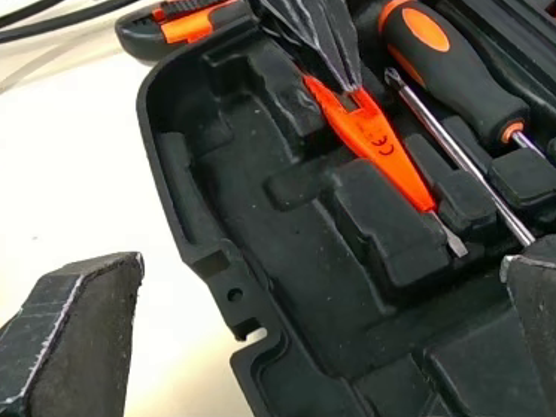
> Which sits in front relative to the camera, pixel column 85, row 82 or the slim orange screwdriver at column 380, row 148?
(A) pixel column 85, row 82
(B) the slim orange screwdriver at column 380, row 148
B
